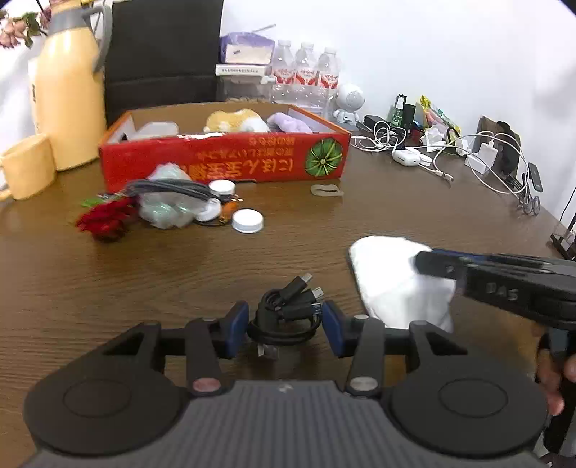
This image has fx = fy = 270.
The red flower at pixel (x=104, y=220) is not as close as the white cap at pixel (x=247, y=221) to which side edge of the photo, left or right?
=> right
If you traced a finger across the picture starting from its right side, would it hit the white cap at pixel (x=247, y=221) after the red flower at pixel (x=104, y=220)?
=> no
